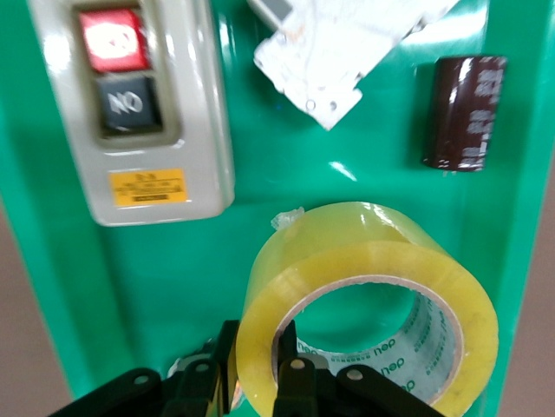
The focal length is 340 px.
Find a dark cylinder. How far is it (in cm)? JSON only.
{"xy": [464, 113], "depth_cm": 15.1}
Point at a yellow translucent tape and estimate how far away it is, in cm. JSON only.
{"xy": [347, 252], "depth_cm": 12.4}
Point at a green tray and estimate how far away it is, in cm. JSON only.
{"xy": [173, 278], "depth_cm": 20.7}
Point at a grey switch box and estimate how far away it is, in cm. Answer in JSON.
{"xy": [139, 113], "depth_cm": 12.4}
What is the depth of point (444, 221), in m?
0.195
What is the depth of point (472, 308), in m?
0.134
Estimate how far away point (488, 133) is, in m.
0.154
